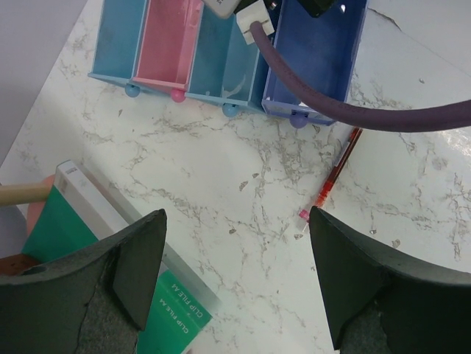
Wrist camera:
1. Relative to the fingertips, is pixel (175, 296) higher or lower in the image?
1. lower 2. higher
1
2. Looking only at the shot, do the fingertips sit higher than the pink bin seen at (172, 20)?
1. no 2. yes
1
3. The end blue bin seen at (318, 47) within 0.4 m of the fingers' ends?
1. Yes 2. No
1
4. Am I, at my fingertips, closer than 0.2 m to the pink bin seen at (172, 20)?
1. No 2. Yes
1
